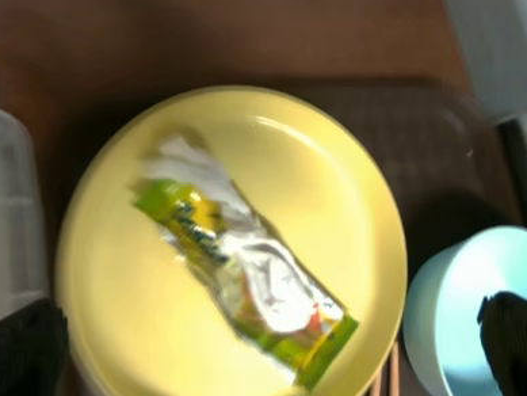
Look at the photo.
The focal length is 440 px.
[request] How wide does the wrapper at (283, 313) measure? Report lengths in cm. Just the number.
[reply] 4.1
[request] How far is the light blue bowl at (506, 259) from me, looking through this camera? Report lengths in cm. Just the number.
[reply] 28.4
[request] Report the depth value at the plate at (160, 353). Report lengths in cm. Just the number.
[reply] 21.7
